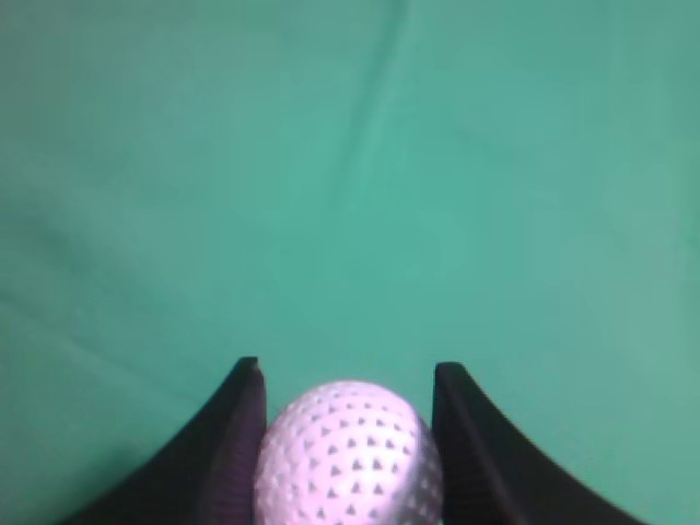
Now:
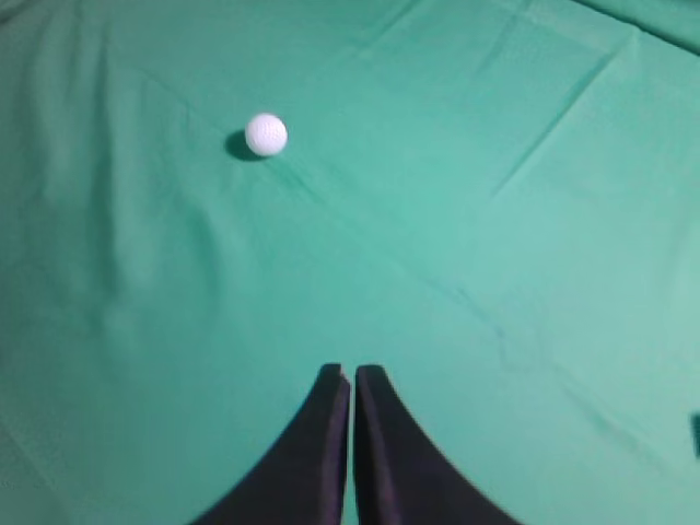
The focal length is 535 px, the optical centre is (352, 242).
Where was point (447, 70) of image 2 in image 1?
[325, 122]
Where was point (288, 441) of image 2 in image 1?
on the gripper
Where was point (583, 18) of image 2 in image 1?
out of view
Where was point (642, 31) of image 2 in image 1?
out of view
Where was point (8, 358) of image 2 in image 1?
out of view
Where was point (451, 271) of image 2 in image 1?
out of view
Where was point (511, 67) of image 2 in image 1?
[425, 92]
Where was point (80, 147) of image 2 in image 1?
out of view
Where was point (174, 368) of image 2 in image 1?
out of view
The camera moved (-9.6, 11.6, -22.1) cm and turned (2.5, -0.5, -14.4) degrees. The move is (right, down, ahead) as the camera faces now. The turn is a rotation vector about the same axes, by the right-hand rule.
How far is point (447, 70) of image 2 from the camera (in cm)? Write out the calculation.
Match in image 1: (325, 122)
Lens distortion: small
With the camera's turn undone = (325, 122) rotated by (-2.5, 0.5, 14.4) degrees = (357, 144)
Parallax in x = 357 - 447 = -90 px
Pixels from centre = 357 - 352 = 5 px
Depth = (focal length × move right - pixels from centre × move ahead) / parallax = (535 × (-9.6) - 5 × (-22.1)) / (-90) = (-5136 - (-110.5)) / (-90) = -5025.5 / (-90) = 55.8 cm
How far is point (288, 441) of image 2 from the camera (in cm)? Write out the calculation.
Match in image 1: it moves with the camera, so can't triangulate
Estimated depth ≈ 8.3 cm
